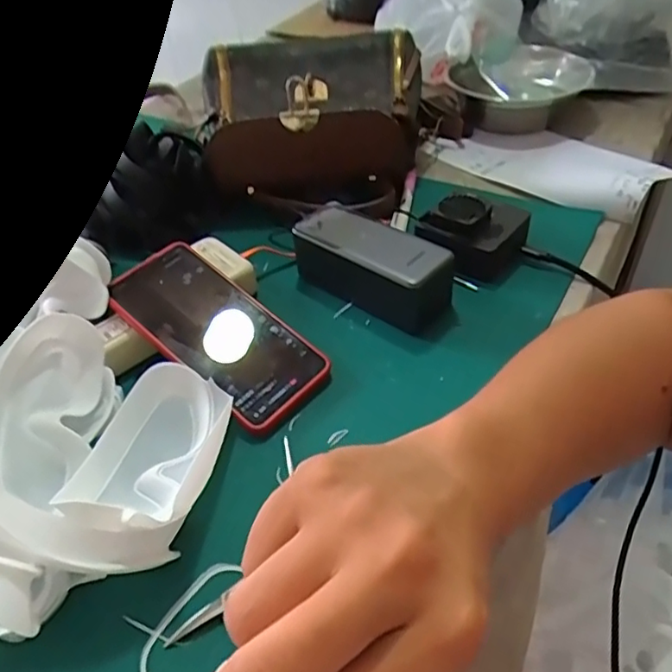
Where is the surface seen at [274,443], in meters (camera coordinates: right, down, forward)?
(-0.040, 0.070, 0.391)

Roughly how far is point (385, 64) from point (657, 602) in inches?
28.13

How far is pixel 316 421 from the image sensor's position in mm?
404

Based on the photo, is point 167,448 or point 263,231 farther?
point 263,231

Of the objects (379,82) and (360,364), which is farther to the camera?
(379,82)

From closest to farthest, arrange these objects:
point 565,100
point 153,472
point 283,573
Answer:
point 283,573
point 153,472
point 565,100

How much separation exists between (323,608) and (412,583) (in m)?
0.024

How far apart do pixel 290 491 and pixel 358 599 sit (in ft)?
0.145

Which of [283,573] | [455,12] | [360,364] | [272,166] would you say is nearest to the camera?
[283,573]

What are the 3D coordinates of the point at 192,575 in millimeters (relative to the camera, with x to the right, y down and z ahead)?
(-80, 133, 331)

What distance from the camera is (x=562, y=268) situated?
490 millimetres

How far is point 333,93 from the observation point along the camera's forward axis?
61.7 cm

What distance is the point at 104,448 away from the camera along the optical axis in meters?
0.379

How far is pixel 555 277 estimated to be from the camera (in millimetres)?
491

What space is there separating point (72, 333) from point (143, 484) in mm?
120

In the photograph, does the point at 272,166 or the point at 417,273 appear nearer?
the point at 417,273

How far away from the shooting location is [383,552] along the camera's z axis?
0.160 m

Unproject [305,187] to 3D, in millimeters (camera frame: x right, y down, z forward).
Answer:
(-29, -143, 573)

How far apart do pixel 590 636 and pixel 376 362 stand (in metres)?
0.377

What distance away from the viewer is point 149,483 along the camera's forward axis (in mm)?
359

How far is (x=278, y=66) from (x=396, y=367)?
38.0 cm

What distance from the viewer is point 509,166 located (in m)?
0.618

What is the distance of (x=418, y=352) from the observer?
0.442 m
